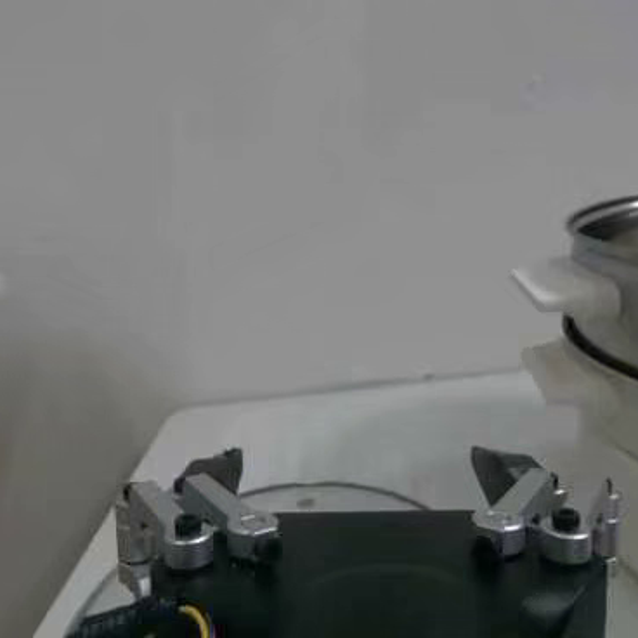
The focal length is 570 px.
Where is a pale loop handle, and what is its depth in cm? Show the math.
Position in the image: (564, 288)
Endpoints: (522, 287), (618, 287)
Span in the image = 618 − 522 = 96 px
Physical span ≈ 5.3 cm
Distance from the camera = focal length × physical span / span in the image = 570 × 5.3 / 96 = 31.5 cm
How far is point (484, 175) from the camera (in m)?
0.628
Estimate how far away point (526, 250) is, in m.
0.656
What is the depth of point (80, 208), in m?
0.649
